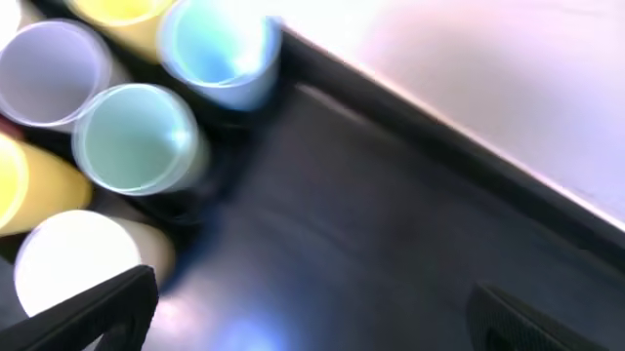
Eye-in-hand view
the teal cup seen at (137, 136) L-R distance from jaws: Left by 13.1 centimetres.
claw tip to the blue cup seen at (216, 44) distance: 20.1 centimetres.
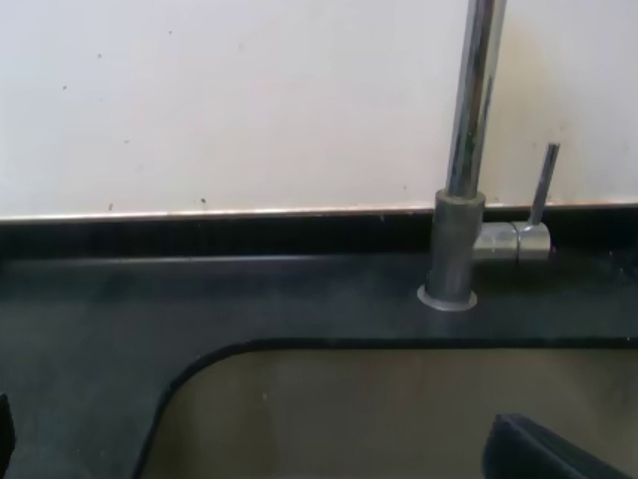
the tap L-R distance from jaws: Right by 13.9 centimetres.
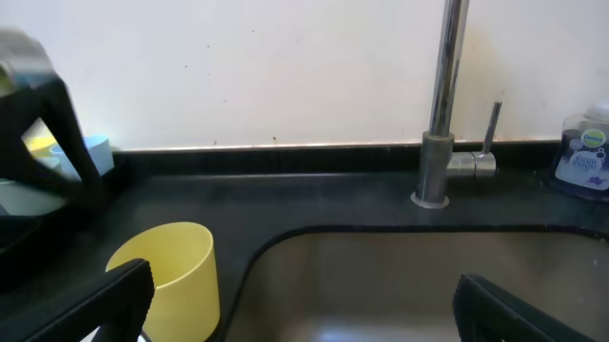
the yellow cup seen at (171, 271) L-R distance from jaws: Left by 12.0 centimetres.
